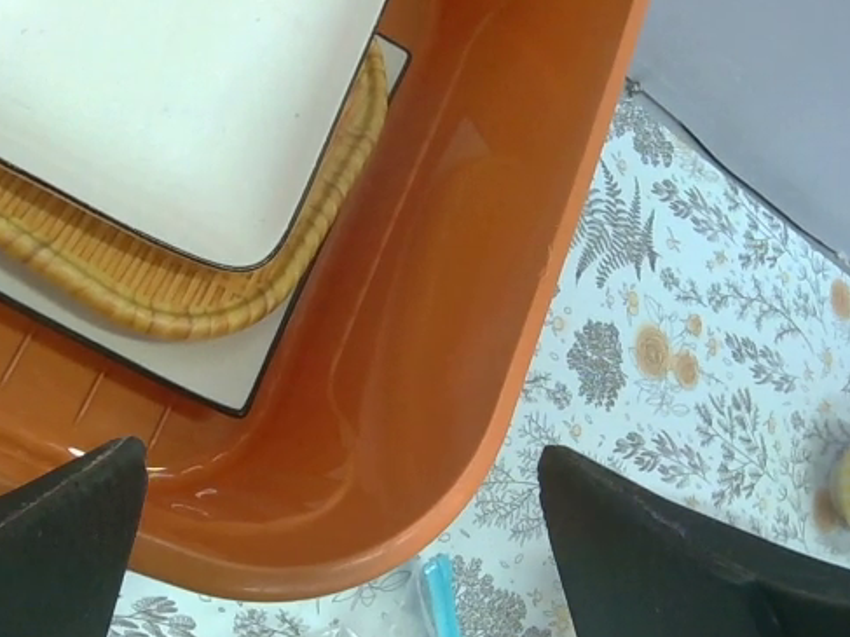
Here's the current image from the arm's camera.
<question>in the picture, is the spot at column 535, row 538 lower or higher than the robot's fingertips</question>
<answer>The spot at column 535, row 538 is lower in the picture.</answer>
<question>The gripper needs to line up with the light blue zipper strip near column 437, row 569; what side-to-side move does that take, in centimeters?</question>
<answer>Estimate: 5.2 cm right.</answer>
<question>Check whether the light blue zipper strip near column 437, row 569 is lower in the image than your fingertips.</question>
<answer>Yes.</answer>
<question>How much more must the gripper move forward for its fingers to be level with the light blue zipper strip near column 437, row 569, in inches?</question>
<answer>3.1 in.</answer>
